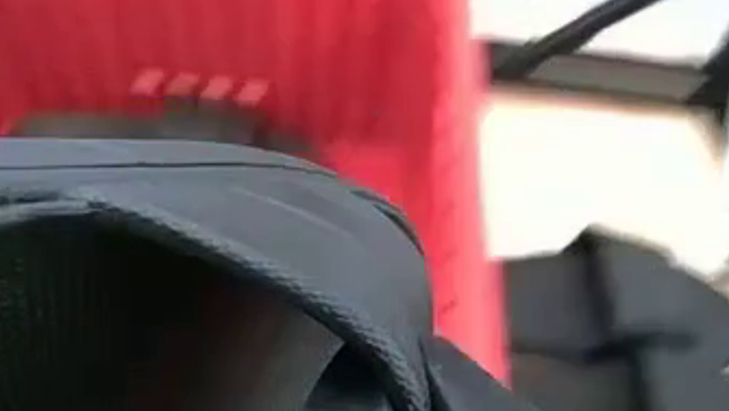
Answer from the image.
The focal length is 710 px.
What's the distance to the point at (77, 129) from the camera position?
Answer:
0.649 metres
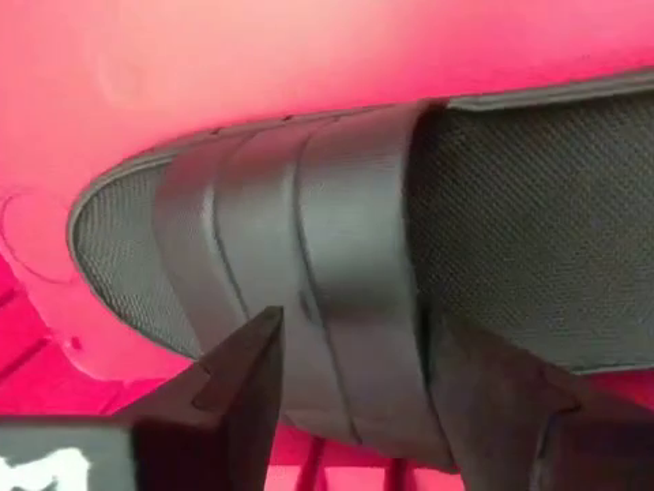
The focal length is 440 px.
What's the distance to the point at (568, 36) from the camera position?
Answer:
0.142 metres
